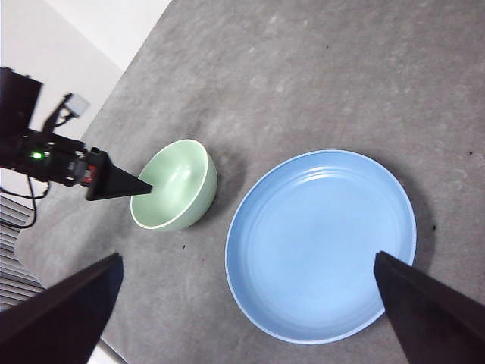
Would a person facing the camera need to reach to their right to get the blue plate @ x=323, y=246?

no

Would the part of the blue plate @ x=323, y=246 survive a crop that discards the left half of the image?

yes

